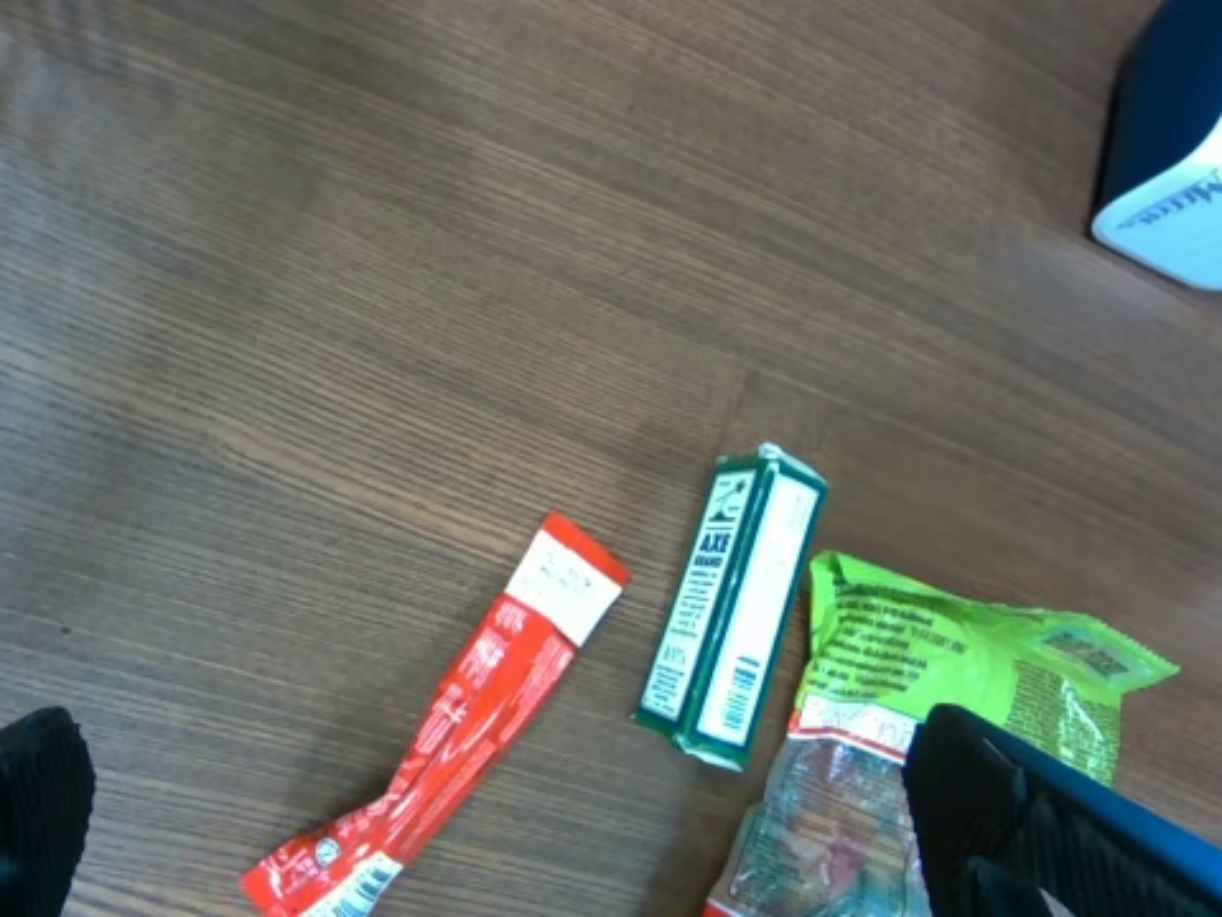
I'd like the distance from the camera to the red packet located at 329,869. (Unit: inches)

Close to 9.4 inches.

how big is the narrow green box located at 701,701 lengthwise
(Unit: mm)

Looks like 98 millimeters.

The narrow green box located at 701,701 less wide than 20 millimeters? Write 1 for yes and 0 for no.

0

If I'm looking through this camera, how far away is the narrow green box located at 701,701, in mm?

Approximately 253 millimeters.

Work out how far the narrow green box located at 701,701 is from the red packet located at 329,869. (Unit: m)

Straight line: 0.120 meters.

